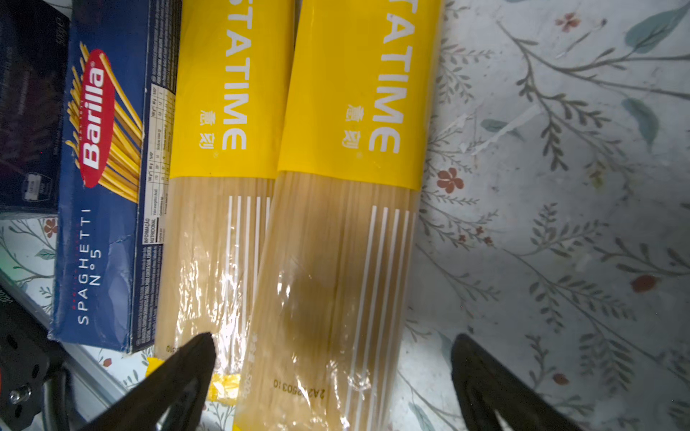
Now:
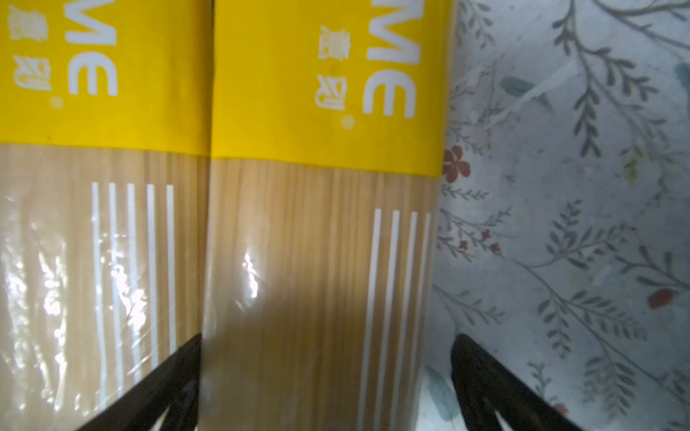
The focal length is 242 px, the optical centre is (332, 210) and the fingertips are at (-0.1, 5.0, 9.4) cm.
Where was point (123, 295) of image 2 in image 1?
[239, 262]
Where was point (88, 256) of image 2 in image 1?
[223, 238]
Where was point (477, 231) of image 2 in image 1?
[472, 228]
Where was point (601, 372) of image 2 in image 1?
[596, 348]
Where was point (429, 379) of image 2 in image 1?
[442, 343]
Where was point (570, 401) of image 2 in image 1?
[569, 372]
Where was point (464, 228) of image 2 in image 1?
[461, 225]
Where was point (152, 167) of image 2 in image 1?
[259, 187]
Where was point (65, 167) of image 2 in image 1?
[216, 188]
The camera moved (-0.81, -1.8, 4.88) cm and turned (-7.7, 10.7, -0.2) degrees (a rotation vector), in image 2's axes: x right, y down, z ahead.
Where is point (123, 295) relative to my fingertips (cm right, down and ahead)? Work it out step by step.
In image 1: (239, 262)
Lens distortion: small
With the camera's turn undone = (239, 262) rotated by (7.7, -10.7, 0.2) degrees = (185, 232)
Disparity in y = 232 - 295 = -63 px
Pixels from centre = 232 - 210 = 22 px
Depth = (focal length * move down - pixels from centre * move ahead) / disparity = (242 * (-1.8) - 22 * 4.88) / (-63) = (-435.6 - 107.36) / (-63) = -542.96 / (-63) = 8.6 cm
Right of the camera = (x - centre x) * depth / focal length = (123 - 332) * 8.6 / 242 = -7.4 cm
Down from the camera = (y - centre y) * depth / focal length = (295 - 210) * 8.6 / 242 = 3.0 cm
From the fingertips = (right, down, depth) - fingertips = (-7.4, 3.0, 8.6) - (-0.1, 5.0, 9.4) = (-7.3, -2.0, -0.8) cm
Between the fingers? no
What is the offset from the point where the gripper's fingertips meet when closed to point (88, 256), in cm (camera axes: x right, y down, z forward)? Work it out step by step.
In image 1: (223, 238)
Lens distortion: small
With the camera's turn undone = (223, 238) rotated by (7.7, -10.7, 0.2) degrees = (164, 206)
Disparity in x = 164 - 88 = 76 px
Pixels from centre = 164 - 332 = -168 px
Depth = (focal length * move right - pixels from centre * move ahead) / disparity = (242 * (-0.81) - (-168) * 4.88) / 76 = (-196.02 - (-819.84)) / 76 = 623.82 / 76 = 8.2 cm
Right of the camera = (x - centre x) * depth / focal length = (88 - 332) * 8.2 / 242 = -8.3 cm
Down from the camera = (y - centre y) * depth / focal length = (256 - 210) * 8.2 / 242 = 1.6 cm
From the fingertips = (right, down, depth) - fingertips = (-8.3, 1.6, 8.2) - (-0.1, 5.0, 9.4) = (-8.2, -3.4, -1.2) cm
Between the fingers? no
